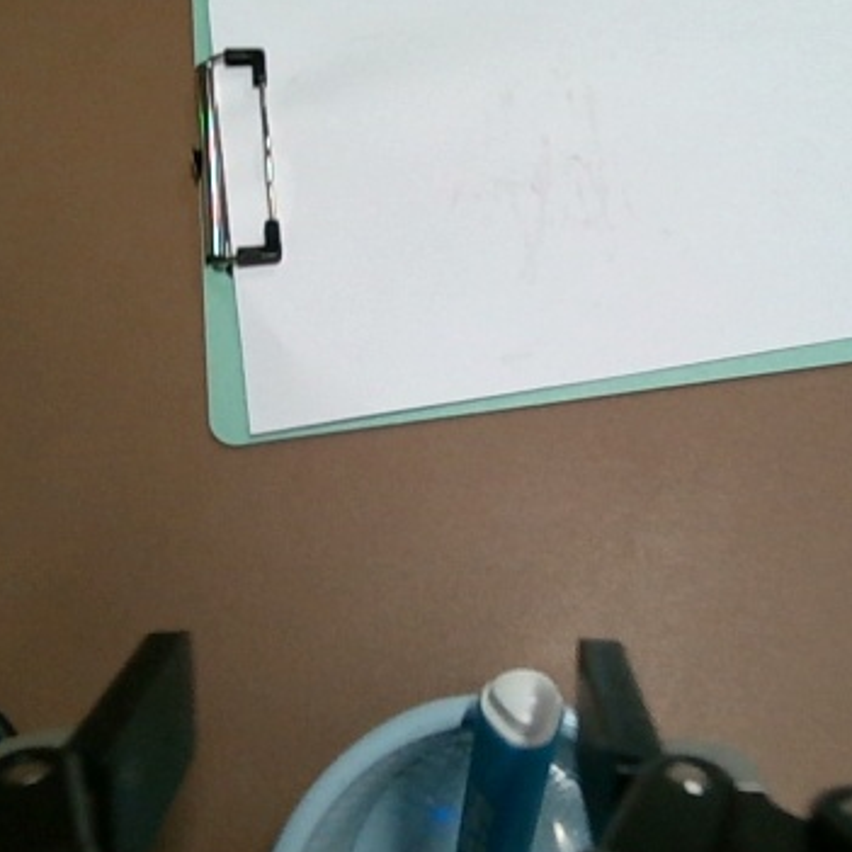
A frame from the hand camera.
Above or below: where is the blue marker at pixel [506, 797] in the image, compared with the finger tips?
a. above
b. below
b
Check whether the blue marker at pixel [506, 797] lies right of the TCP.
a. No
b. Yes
b
